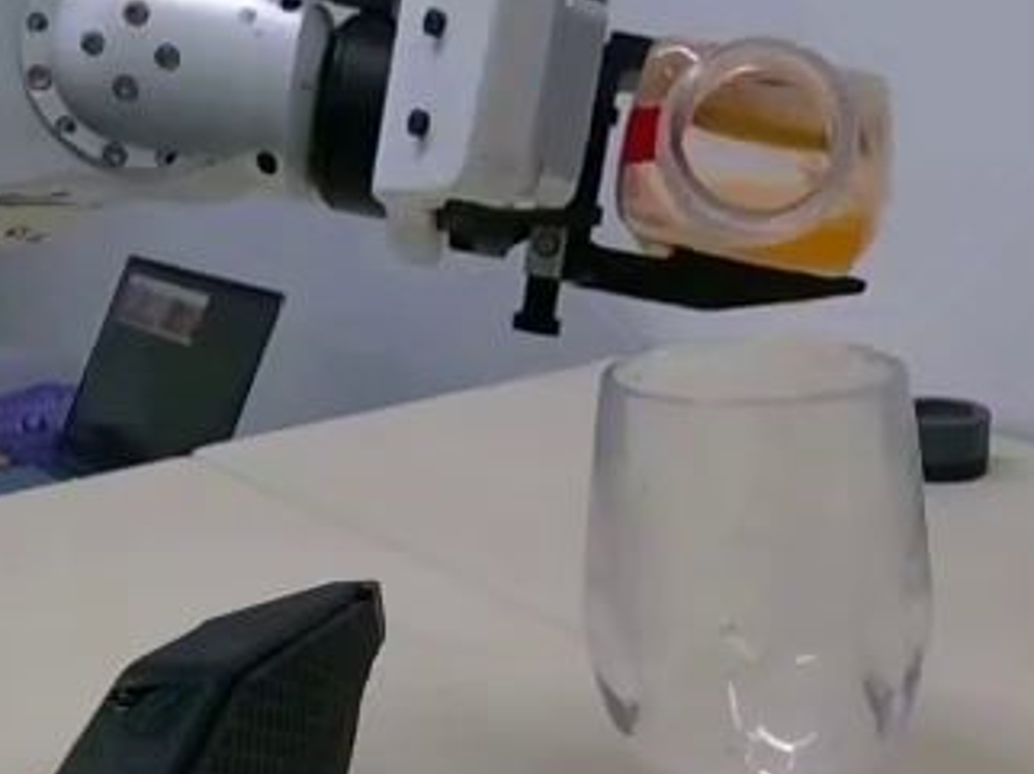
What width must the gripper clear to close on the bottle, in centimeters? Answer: about 5.6 centimetres
